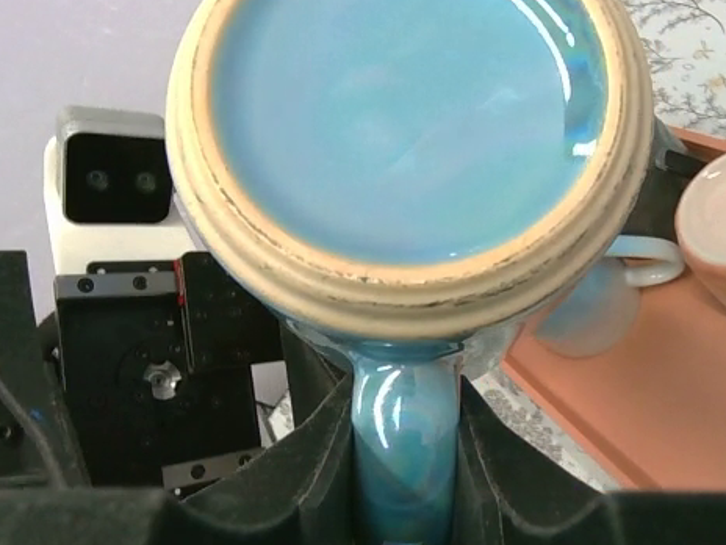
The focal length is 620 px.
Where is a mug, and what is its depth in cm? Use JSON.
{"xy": [406, 185], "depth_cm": 9.4}
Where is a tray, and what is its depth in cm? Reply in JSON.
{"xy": [701, 403], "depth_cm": 39.3}
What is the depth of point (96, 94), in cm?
54.7
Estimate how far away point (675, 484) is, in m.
0.386
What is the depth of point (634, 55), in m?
0.099
